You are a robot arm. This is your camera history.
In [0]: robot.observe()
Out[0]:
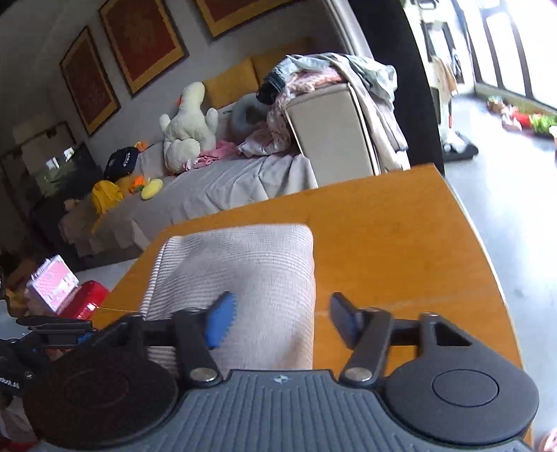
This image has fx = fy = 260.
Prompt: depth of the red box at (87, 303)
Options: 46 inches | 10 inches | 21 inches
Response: 21 inches

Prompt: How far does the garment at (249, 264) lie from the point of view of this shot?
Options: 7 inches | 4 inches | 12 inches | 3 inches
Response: 7 inches

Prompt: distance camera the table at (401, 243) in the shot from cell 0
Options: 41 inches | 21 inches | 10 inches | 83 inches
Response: 10 inches

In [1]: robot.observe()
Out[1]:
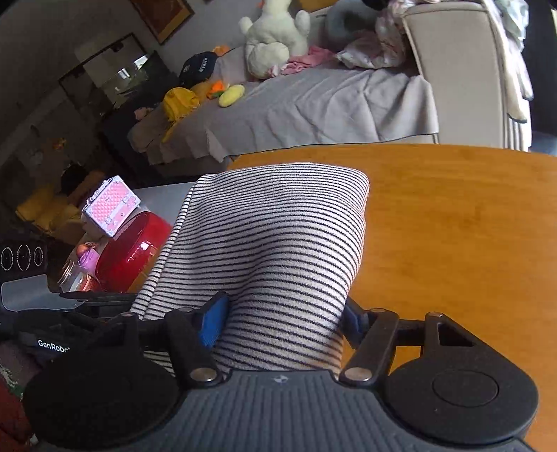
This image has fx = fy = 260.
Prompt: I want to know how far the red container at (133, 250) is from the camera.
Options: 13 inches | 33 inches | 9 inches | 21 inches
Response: 21 inches

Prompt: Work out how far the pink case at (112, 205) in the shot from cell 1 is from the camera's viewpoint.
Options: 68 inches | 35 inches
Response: 35 inches

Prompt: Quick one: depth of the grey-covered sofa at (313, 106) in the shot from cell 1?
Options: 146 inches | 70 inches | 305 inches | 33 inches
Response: 33 inches

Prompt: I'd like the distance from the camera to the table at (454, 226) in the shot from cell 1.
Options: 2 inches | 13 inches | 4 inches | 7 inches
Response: 7 inches

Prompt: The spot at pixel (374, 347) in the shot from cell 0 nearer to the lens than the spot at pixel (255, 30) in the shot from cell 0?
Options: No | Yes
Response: Yes

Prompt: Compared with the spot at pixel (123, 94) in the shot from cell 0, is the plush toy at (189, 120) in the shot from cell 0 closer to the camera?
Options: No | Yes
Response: Yes

